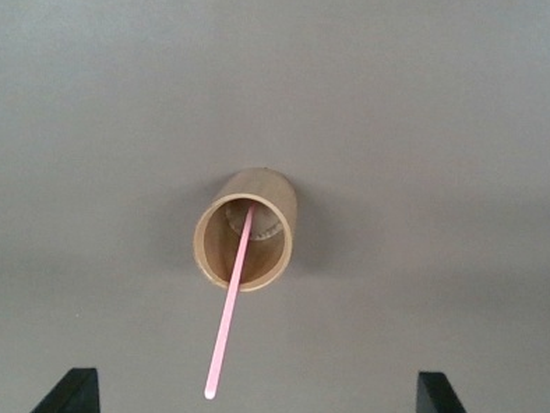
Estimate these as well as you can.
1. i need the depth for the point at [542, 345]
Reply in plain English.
The camera depth at the point at [542, 345] is 22.4 in.
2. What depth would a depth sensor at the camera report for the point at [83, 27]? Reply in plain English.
The camera depth at the point at [83, 27] is 20.7 in.
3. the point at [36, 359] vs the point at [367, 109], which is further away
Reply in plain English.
Given the point at [36, 359] and the point at [367, 109], the farther one from the lens is the point at [36, 359].
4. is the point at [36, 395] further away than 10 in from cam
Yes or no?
Yes
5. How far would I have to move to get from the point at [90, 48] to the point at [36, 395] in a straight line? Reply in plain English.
The 3D distance between the point at [90, 48] and the point at [36, 395] comes to 15.5 in.
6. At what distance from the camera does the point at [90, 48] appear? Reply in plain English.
In camera coordinates, the point at [90, 48] has a depth of 20.9 in.
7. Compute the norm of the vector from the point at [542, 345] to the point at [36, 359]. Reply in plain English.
The point at [542, 345] and the point at [36, 359] are 21.8 in apart.
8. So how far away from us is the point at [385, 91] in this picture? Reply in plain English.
The point at [385, 91] is at a depth of 20.4 in.
